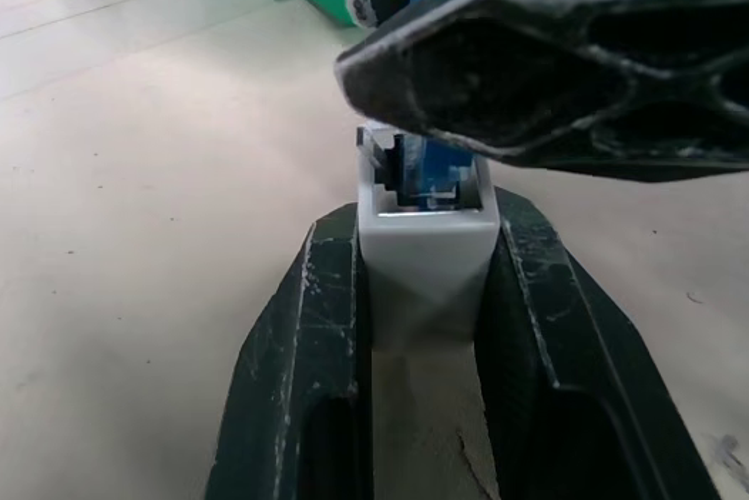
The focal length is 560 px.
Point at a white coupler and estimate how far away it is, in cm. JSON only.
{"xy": [425, 235], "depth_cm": 7.1}
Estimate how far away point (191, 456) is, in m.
0.084
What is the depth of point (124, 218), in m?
0.123
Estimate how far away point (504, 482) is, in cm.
6.8
